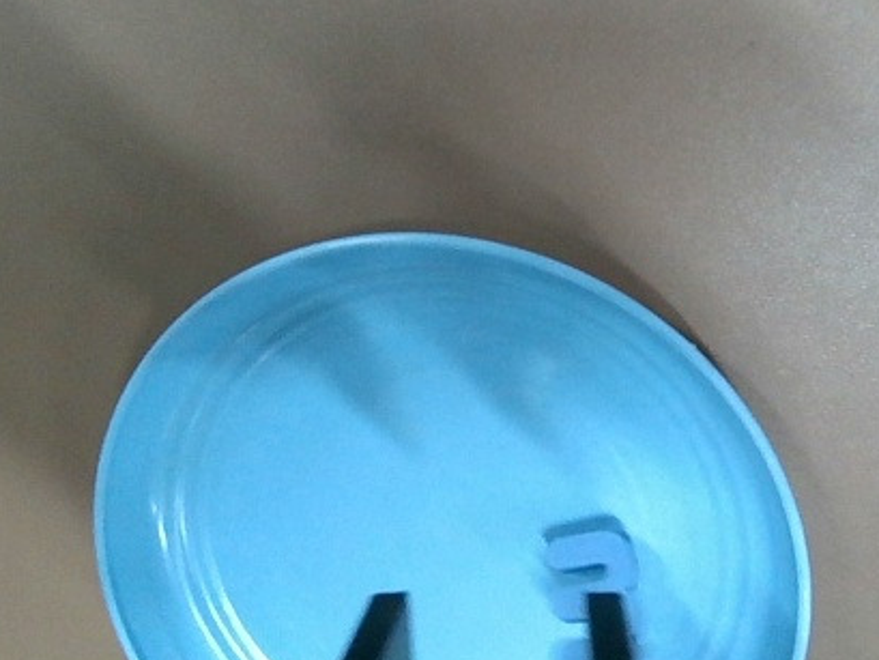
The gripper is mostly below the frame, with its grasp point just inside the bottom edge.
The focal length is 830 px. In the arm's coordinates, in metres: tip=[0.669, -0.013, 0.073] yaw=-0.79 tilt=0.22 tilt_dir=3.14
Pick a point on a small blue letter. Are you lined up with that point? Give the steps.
Small blue letter: at (587, 560)
Where the gripper would land: (548, 476)
Error right in the image ≈ 0.011 m
Error up in the image ≈ -0.025 m
Image right, in the arm's axes = (cos(yaw), sin(yaw)) = (cos(-0.79), sin(-0.79)) = (0.704, -0.710)
Image up, in the arm's axes = (-sin(yaw), cos(yaw)) = (0.710, 0.704)
Move = error right × image right + error up × image up = 0.011 × (0.704, -0.710) + (-0.025) × (0.710, 0.704) = (-0.010, -0.025) m
Target = tip + move = (0.669, -0.013) + (-0.010, -0.025) = (0.659, -0.038) m
Length of the move = √((-0.010)² + (-0.025)²) = 0.027 m
Lined up (within 0.02 m)? 0.027 ≥ 0.02, so no
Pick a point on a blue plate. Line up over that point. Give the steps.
Blue plate: at (205, 394)
Where the gripper would land: (548, 476)
Error right in the image ≈ -0.096 m
Error up in the image ≈ 0.023 m
Image right, in the arm's axes = (cos(yaw), sin(yaw)) = (cos(-0.79), sin(-0.79)) = (0.704, -0.710)
Image up, in the arm's axes = (-sin(yaw), cos(yaw)) = (0.710, 0.704)
Move = error right × image right + error up × image up = -0.096 × (0.704, -0.710) + 0.023 × (0.710, 0.704) = (-0.051, 0.084) m
Target = tip + move = (0.669, -0.013) + (-0.051, 0.084) = (0.618, 0.071) m
Length of the move = √((-0.051)² + 0.084²) = 0.098 m
Lined up before moving (within 0.02 m)? 0.098 ≥ 0.02, so no
